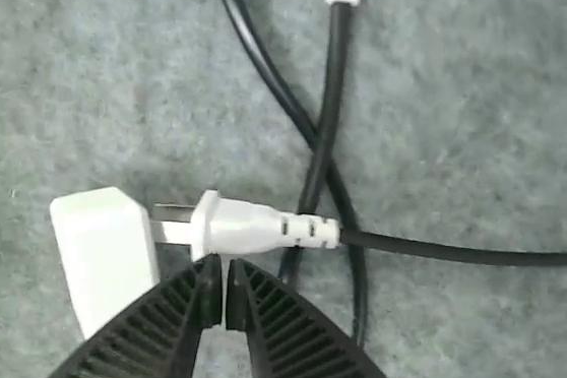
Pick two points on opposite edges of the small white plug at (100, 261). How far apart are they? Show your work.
True span ≈ 2.6 cm
Opposite edges: (64, 270), (153, 248)
Span in the image = √((153 - 64)² + (270 - 248)²) = 92 px
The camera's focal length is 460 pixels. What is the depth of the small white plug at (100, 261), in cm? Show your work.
Depth = focal length × true span / span in the image = 460 × 2.6 / 92 = 13.0 cm
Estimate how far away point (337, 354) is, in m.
0.094
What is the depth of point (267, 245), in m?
0.137
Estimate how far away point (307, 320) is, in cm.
10.3
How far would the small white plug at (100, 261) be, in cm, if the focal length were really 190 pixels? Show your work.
Depth = focal length × true span / span in the image = 190 × 2.6 / 92 = 5.4 cm
